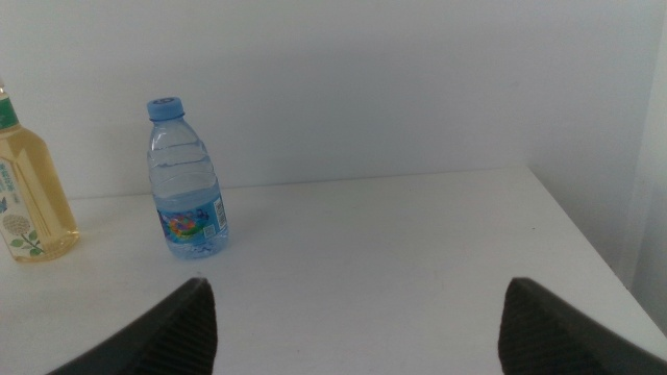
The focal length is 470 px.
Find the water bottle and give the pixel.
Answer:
(188, 182)

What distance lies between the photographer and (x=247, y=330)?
0.394m

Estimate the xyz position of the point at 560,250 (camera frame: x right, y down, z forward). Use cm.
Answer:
(22.7, 5.9, 46.0)

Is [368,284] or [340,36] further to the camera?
[340,36]

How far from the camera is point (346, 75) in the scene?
1.955 ft

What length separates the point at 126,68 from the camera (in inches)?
23.66

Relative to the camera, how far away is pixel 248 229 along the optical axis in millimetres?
558

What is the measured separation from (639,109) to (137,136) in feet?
2.162

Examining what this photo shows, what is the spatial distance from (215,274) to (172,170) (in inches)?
4.45

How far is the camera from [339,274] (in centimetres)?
45.6

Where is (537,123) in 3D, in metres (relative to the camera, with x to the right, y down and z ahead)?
(0.275, -0.087, 0.616)

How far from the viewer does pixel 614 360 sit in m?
0.078

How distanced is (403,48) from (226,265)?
33.3cm

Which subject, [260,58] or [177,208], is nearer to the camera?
[177,208]

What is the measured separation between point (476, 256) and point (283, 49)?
1.099 feet

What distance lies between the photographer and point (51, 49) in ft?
1.945

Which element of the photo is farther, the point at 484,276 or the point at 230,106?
the point at 230,106

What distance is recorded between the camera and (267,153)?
64.8 cm
